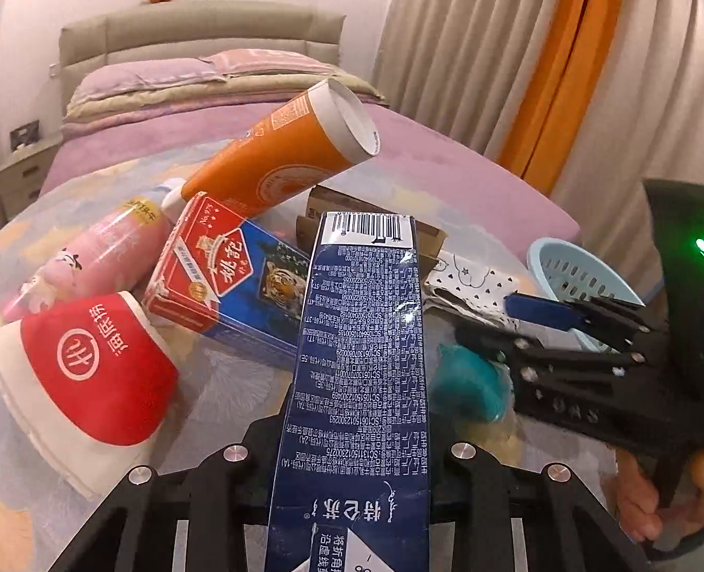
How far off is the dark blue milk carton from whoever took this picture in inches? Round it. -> 4 inches
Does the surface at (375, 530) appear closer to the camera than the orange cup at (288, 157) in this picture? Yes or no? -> yes
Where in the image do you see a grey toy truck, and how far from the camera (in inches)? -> This photo doesn't show any grey toy truck.
